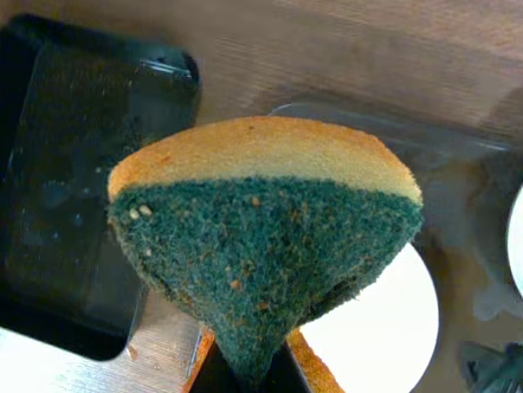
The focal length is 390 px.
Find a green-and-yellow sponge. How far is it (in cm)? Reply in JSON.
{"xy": [264, 225], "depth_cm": 6.6}
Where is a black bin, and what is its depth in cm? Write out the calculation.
Location: (52, 189)
Edge pixels: (29, 335), (107, 34)
Size in pixels = √((107 - 29)² + (335 - 34)²) = 311 px
Physical size ≈ 27.6 cm
Distance = focal length × physical size / size in pixels = 390 × 27.6 / 311 = 34.6 cm
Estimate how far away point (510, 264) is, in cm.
30.1
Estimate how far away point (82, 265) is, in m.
0.365
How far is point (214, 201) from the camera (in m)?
0.066
